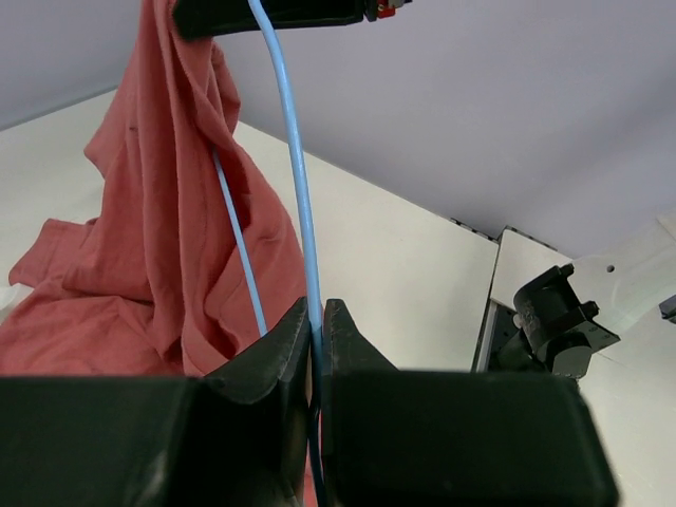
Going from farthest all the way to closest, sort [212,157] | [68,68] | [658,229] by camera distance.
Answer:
1. [68,68]
2. [658,229]
3. [212,157]

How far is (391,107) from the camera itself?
0.662 meters

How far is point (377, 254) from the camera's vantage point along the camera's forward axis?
22.86 inches

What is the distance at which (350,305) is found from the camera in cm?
50.3

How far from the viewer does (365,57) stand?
2.074 ft

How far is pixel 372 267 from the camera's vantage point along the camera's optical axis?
21.98 inches

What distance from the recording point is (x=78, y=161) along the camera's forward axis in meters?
0.560

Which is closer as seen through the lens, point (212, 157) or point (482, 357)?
point (212, 157)

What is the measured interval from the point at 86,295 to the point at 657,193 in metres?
0.738

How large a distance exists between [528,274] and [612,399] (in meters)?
0.202

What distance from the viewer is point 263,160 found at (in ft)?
2.197

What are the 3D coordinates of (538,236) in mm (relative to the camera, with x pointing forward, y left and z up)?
(691, -343, 40)

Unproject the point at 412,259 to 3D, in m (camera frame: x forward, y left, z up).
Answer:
(0.591, -0.112, 0.001)

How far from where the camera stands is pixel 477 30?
553mm

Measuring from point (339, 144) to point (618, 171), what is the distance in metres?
0.433

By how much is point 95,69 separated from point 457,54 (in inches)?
23.42

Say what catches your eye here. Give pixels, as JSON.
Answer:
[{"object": "hanger", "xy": [299, 201]}]

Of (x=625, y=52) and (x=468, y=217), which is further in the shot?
(x=468, y=217)
